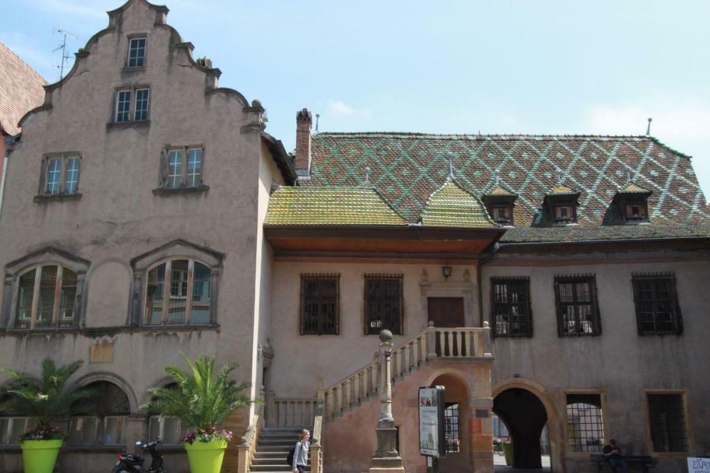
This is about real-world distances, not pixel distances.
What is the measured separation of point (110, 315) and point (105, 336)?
0.59 metres

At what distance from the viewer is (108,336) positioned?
18.9 metres

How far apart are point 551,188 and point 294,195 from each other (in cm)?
910

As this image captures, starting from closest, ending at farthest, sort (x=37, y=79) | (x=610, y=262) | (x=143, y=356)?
(x=143, y=356) < (x=610, y=262) < (x=37, y=79)

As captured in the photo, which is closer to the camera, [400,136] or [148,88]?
[148,88]

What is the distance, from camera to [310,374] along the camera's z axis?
67.9ft

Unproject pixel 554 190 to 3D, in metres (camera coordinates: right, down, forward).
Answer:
(6.48, -1.48, 23.26)

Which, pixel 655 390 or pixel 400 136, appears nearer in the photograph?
pixel 655 390

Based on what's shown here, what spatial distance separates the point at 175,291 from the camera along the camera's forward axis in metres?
19.1

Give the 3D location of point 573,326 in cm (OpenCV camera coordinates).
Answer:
(661, 272, 2161)

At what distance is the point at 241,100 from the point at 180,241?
4.32 m

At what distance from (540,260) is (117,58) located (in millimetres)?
14084

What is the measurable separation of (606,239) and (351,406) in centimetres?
938

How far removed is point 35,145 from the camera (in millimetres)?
20693

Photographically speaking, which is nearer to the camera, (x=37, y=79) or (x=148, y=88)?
(x=148, y=88)

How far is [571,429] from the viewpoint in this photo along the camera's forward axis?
21.5m

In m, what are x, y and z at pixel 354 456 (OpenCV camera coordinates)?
(-0.01, 5.50, 17.92)

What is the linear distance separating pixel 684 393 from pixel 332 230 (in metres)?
11.4

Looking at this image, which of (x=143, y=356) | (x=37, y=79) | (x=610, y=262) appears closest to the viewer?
(x=143, y=356)

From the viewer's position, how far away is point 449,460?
19.7 metres

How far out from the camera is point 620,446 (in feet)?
67.8

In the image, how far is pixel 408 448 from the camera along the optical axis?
18.1m

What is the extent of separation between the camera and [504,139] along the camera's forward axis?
27.5m
